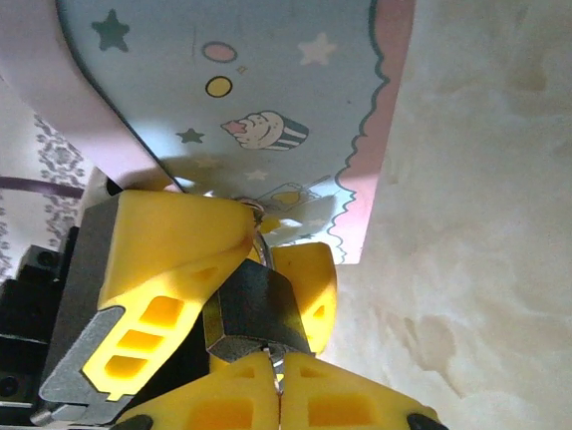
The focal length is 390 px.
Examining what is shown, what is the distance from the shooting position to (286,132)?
0.088 metres

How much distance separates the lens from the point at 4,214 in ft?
2.124

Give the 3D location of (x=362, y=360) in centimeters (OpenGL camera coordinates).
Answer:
(4.8, -9.2, -24.7)

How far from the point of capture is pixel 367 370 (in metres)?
0.240

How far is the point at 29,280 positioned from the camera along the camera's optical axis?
13.4 centimetres

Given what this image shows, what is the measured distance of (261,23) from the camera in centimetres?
6.3

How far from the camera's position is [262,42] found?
0.066 meters

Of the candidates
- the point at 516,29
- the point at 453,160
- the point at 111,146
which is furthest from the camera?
the point at 453,160

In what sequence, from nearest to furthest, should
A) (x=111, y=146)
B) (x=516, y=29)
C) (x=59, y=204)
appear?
(x=111, y=146) → (x=516, y=29) → (x=59, y=204)

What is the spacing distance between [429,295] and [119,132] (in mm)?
137

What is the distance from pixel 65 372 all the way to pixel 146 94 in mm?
74

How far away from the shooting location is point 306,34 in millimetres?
65

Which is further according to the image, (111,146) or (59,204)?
(59,204)

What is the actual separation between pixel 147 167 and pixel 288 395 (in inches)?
2.48

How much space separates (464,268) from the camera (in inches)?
5.57

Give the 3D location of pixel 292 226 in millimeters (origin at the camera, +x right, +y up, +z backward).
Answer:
(2, -4, -130)

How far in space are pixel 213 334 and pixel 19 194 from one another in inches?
27.91

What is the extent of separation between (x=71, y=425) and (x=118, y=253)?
6.3 centimetres

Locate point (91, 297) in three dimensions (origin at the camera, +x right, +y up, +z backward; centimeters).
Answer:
(-4.8, -2.0, -9.4)

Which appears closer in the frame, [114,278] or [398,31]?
[398,31]

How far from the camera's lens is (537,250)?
0.110 metres

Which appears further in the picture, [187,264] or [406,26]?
[187,264]

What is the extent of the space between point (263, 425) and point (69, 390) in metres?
0.070
